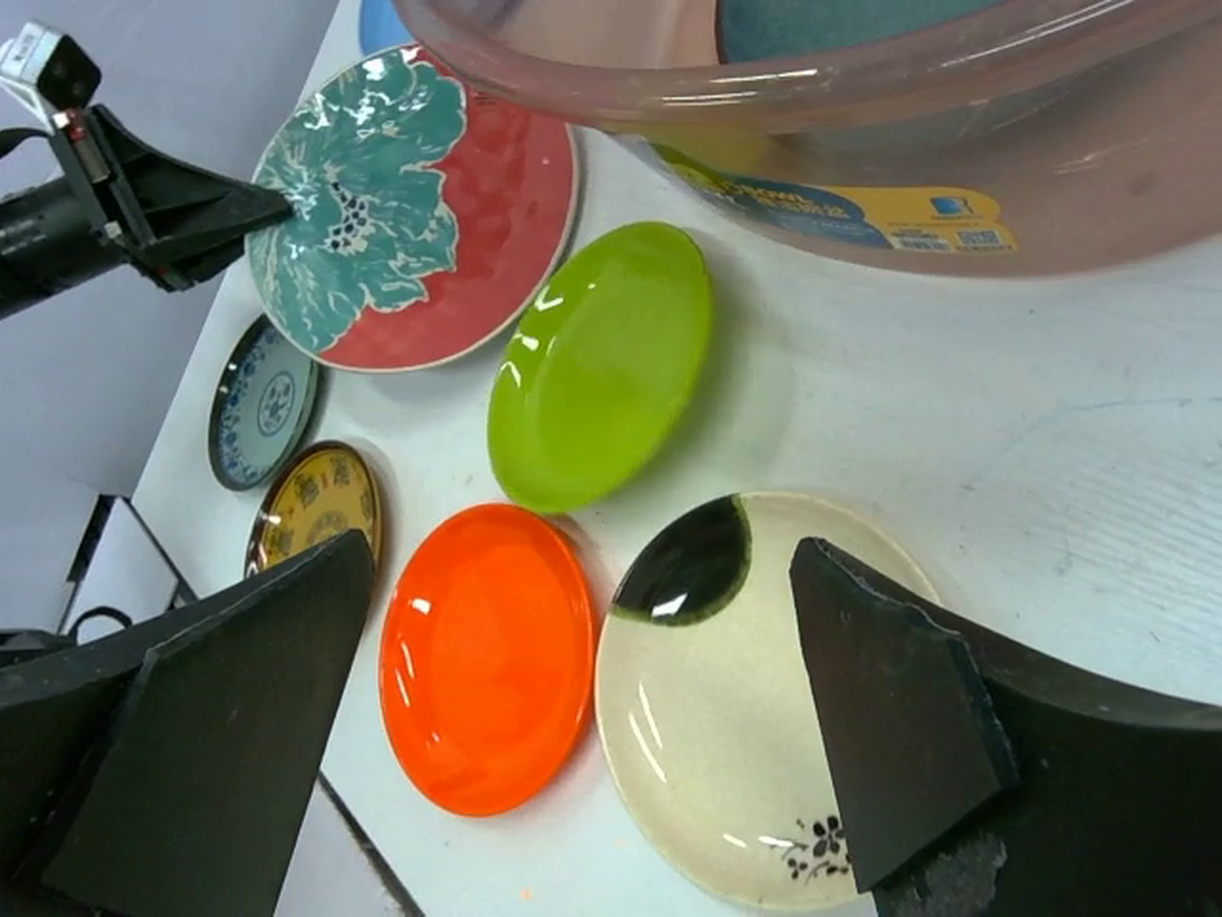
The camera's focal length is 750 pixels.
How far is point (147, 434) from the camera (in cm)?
76.6
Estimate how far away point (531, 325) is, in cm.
41.0
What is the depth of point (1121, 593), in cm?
23.1
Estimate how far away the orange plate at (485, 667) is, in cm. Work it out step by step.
Physical size ≈ 14.9 cm
Opposite edges: (486, 505), (486, 814)
Size in the image = 814 - 505 = 309 px
Distance from the camera = focal length · physical size / size in the image = 750 · 14.9 / 309 = 36.2 cm
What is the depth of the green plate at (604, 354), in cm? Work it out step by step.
Physical size ≈ 15.5 cm
Opposite edges: (521, 505), (679, 230)
Size in the image = √((679 - 521)² + (505 - 230)²) = 317 px
Distance from the camera = focal length · physical size / size in the image = 750 · 15.5 / 317 = 36.7 cm
